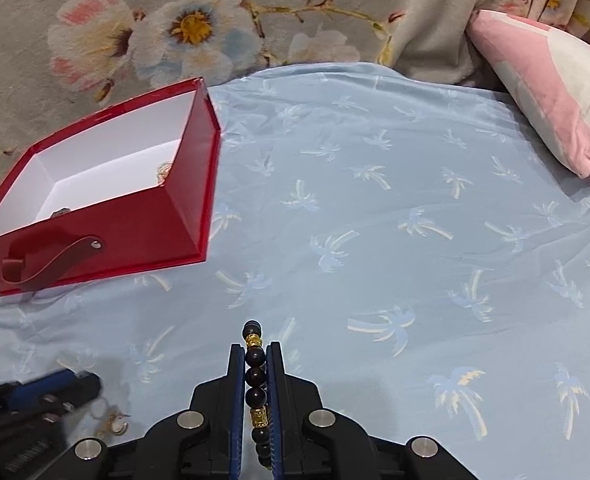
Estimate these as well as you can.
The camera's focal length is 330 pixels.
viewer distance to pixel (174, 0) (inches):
15.5
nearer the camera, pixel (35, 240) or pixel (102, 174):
pixel (35, 240)
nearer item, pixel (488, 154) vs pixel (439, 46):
pixel (488, 154)
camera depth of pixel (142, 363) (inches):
9.1
